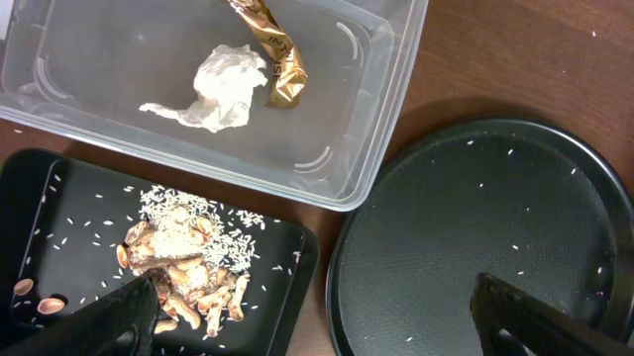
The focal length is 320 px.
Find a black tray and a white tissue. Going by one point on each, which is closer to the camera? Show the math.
Black tray: at (69, 270), depth ≈ 30.7 cm
White tissue: at (228, 78), depth ≈ 26.0 cm
Comparison: 26.0 < 30.7
Answer: white tissue
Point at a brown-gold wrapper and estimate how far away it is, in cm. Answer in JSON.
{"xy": [289, 72], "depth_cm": 28.5}
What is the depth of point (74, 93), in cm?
29.6
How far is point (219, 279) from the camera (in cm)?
32.2
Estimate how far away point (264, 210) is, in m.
0.328
